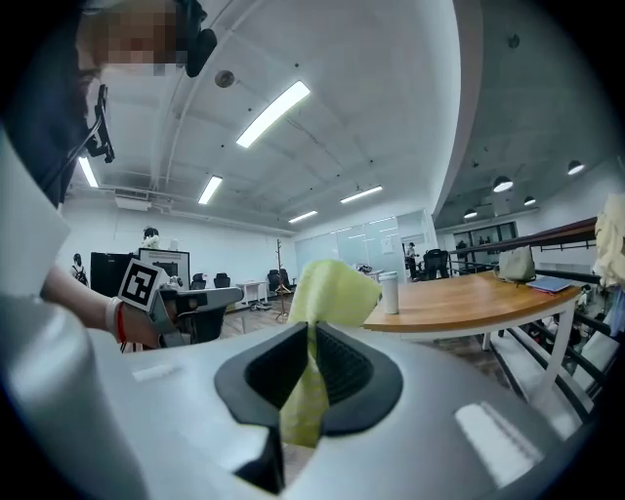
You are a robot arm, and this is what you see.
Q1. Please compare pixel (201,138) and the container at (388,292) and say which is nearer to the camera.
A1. container at (388,292)

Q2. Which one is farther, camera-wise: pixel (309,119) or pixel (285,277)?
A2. pixel (285,277)

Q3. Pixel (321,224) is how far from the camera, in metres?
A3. 5.80

